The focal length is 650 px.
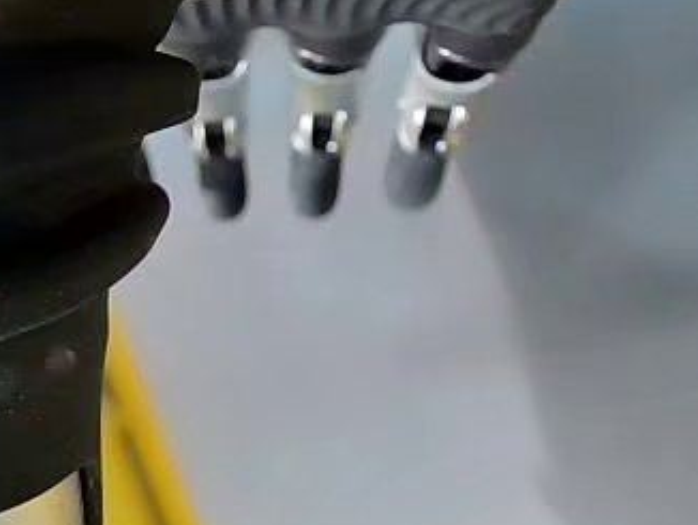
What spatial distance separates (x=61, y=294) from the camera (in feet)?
0.187

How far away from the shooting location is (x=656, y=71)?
15.7 cm

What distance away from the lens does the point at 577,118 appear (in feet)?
0.536

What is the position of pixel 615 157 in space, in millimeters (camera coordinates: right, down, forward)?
(61, -24, 165)

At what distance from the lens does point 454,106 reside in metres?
0.153

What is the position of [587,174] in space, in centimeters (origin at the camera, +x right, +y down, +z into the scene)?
(5.5, -2.1, 16.6)

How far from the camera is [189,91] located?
0.066 meters

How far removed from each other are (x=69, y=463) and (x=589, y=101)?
13.9cm

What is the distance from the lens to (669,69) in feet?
0.513

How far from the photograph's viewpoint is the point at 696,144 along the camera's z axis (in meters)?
0.161

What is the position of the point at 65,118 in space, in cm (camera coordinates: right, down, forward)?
(-2.3, -1.2, 4.9)

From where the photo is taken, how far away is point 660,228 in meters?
0.168

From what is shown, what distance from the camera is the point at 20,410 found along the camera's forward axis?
0.212ft
